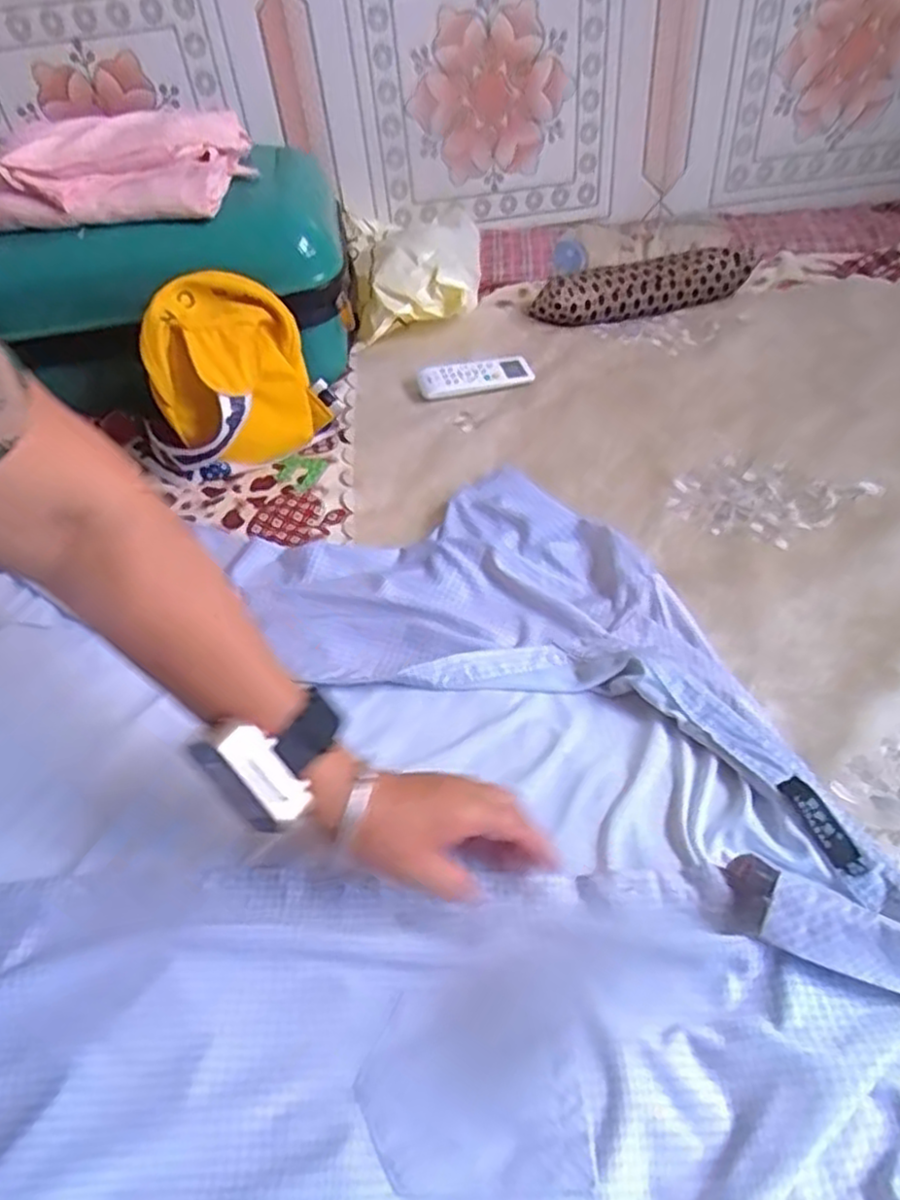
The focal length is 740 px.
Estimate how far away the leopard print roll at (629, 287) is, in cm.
97.0
